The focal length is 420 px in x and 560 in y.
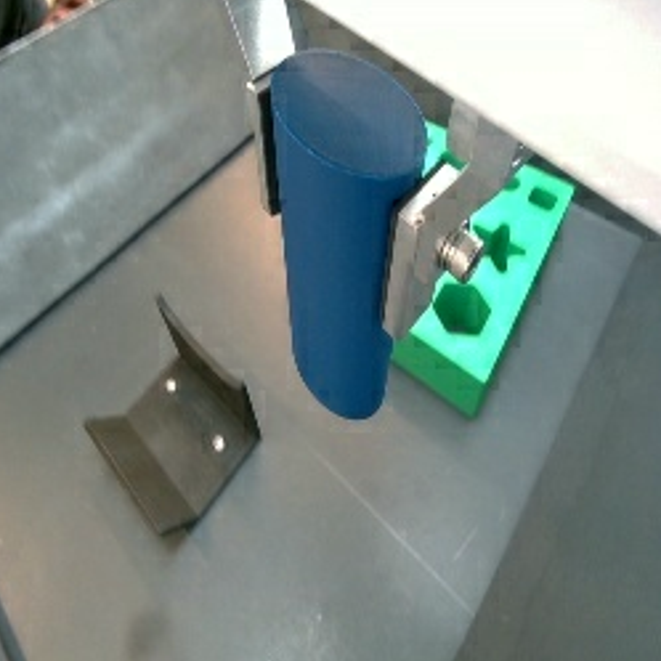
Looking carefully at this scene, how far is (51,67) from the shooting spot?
50.2 centimetres

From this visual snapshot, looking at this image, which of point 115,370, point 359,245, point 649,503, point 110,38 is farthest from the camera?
point 110,38

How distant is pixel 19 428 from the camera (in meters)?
0.414

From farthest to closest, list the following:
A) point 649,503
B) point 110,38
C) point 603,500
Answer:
point 110,38 > point 603,500 > point 649,503

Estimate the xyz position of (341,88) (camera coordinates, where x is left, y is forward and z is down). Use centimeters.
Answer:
(-0.3, 12.5, -5.5)

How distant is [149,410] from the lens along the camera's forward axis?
0.408m

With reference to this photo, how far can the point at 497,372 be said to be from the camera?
41.1 centimetres

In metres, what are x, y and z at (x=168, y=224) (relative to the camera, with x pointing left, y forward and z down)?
(0.217, 0.547, -0.107)

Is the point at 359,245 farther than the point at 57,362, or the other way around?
the point at 57,362

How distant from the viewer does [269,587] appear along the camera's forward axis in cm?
33.2

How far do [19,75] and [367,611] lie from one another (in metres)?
0.589

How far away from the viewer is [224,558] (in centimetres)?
34.5

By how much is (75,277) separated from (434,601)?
1.570 feet

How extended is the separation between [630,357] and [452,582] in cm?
22.0

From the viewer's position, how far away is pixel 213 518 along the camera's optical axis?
361mm

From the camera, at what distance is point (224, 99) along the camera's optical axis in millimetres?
604

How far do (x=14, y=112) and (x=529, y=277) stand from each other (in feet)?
1.954

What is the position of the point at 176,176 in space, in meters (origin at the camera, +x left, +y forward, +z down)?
(0.213, 0.564, -0.160)

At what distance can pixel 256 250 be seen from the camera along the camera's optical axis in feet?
1.682

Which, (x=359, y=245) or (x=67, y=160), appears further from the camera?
(x=67, y=160)

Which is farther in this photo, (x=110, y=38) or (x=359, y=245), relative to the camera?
(x=110, y=38)

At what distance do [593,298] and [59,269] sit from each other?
0.612 metres

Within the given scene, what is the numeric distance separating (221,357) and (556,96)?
0.408m
